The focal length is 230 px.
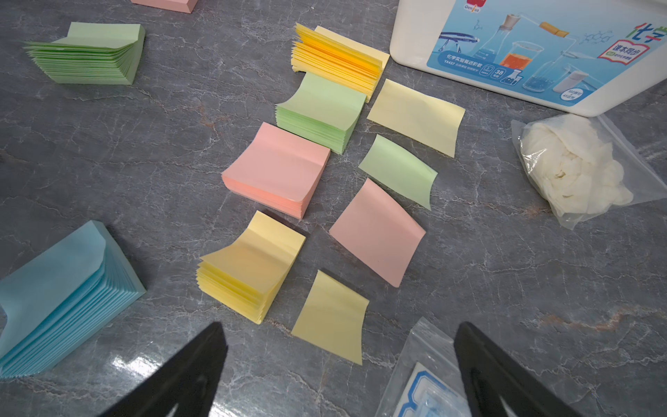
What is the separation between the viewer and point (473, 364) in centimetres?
8.8

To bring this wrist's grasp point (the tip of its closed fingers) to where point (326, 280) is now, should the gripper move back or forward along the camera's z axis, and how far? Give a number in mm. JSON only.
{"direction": "forward", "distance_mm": 120}

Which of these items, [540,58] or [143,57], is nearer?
[540,58]

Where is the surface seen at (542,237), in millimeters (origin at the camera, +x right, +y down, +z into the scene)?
(212, 34, 244)

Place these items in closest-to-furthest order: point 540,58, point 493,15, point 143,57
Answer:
point 493,15 → point 540,58 → point 143,57

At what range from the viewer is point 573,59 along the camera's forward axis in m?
0.234

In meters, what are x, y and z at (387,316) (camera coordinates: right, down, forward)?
(0.043, 0.095, 0.211)

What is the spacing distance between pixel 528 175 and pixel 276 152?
27.5 cm

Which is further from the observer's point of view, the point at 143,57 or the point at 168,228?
the point at 143,57

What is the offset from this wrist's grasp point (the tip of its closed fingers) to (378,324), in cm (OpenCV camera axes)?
(3.4, 5.0, 11.3)

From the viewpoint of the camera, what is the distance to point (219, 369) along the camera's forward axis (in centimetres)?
9.4

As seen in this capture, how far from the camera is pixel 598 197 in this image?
0.789 ft

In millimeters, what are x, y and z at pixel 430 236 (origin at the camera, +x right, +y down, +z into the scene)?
(92, 32, 238)

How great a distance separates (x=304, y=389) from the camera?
0.616 feet

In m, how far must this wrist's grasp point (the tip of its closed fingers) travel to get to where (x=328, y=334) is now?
0.117

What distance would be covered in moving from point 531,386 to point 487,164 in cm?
25.1

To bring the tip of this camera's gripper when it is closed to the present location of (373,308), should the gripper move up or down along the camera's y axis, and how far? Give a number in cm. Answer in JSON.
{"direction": "down", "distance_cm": 3.9}

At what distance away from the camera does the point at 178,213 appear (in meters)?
0.230

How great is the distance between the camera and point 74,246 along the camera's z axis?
0.198 m

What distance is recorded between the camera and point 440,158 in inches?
10.61

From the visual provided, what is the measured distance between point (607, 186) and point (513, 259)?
128 millimetres

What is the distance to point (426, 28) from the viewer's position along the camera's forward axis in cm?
24.4

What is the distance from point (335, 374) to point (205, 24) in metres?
0.418

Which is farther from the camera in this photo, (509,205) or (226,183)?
(509,205)

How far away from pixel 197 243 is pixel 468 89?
357 millimetres

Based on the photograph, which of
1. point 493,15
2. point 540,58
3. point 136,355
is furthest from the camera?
point 540,58

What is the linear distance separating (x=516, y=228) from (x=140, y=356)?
36.1 centimetres
